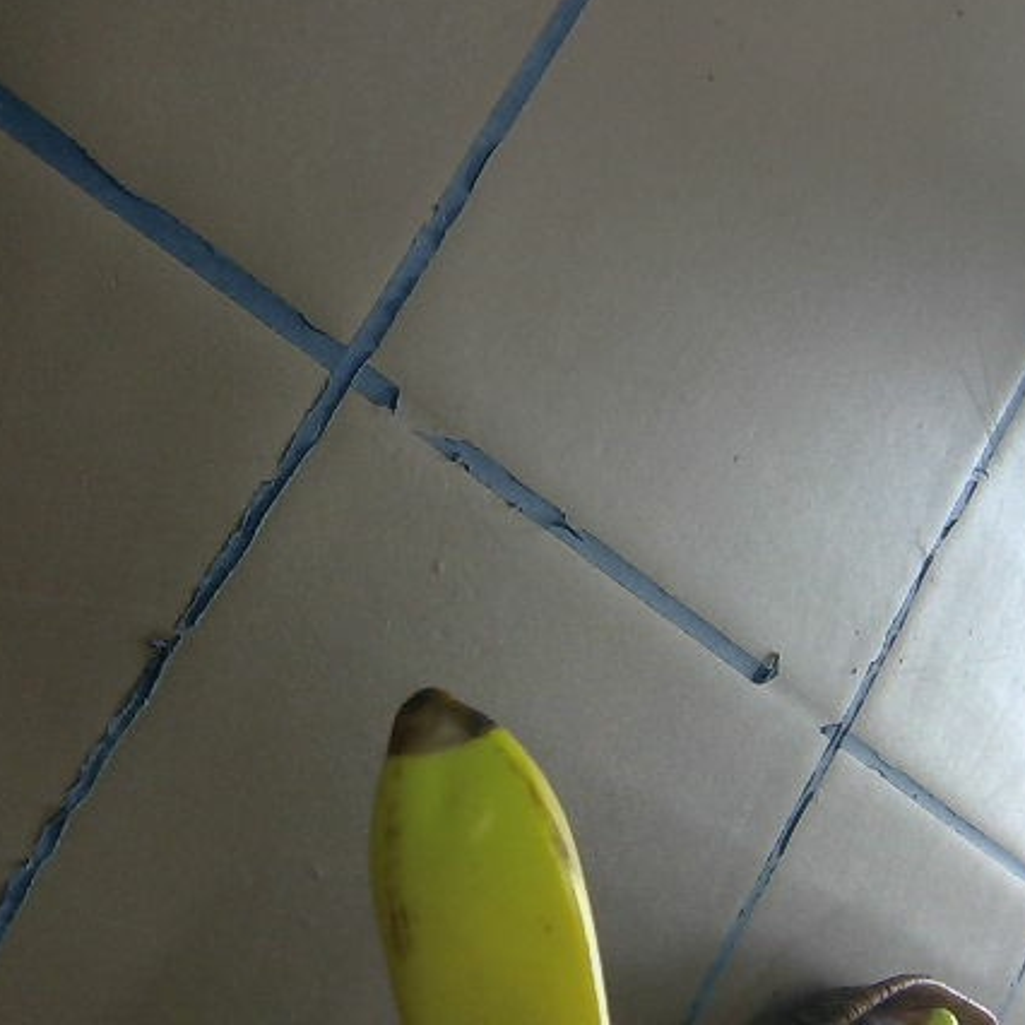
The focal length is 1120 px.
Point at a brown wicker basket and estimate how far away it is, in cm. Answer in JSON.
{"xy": [898, 990], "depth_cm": 65.7}
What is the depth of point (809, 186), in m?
0.51
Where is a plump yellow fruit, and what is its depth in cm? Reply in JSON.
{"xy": [487, 927], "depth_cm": 15.5}
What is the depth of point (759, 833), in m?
0.60
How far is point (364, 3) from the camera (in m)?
0.36
